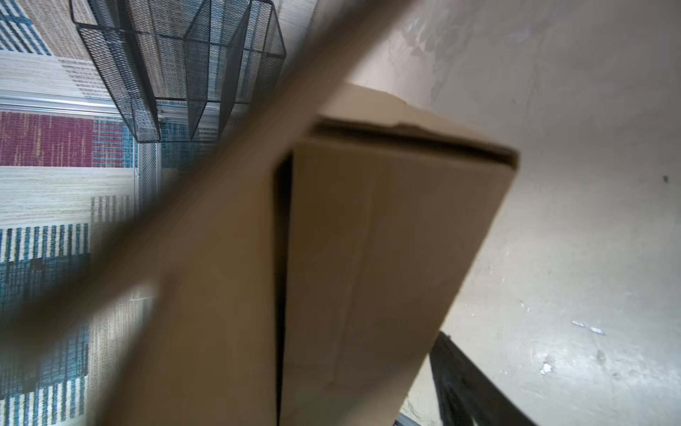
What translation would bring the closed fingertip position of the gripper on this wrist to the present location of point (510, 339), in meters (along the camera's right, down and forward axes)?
(0.160, 0.059, 0.125)

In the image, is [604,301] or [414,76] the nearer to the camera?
[604,301]

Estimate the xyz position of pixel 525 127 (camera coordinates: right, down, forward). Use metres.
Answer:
(0.157, -0.064, 0.198)

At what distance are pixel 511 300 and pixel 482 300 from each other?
28 millimetres

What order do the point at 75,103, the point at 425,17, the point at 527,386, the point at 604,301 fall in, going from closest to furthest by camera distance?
the point at 604,301 → the point at 527,386 → the point at 425,17 → the point at 75,103

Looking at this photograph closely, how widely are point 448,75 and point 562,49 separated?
0.096 m

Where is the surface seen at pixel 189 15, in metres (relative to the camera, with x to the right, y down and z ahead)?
(-0.303, -0.377, 0.493)

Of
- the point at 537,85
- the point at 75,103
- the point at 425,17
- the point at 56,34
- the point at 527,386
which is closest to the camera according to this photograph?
the point at 537,85

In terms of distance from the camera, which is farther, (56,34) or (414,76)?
(56,34)

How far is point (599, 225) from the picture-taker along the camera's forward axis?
0.538ft

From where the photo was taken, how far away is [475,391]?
0.066 metres

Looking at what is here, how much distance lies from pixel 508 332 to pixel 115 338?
2.588ft

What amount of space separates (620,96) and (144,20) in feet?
2.337

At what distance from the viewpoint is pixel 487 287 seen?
0.235 metres

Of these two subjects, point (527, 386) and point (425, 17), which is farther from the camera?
point (425, 17)

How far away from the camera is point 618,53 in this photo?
0.151 meters

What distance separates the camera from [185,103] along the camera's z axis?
0.693 meters

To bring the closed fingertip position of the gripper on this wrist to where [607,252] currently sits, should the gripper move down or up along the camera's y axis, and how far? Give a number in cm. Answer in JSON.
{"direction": "up", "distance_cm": 2.5}

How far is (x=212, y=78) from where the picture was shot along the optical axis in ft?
2.083

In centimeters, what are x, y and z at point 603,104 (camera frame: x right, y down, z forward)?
(17.7, -6.6, 15.8)

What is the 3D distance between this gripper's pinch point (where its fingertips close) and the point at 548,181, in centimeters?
20.2

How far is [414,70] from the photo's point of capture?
29.4 centimetres

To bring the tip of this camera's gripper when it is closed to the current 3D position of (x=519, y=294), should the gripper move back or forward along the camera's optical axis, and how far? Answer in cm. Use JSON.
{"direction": "forward", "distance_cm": 11.6}

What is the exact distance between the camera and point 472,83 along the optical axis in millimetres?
232

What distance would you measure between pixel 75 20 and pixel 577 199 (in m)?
0.764

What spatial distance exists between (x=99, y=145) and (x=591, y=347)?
99.1cm

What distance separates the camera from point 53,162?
60.0 centimetres
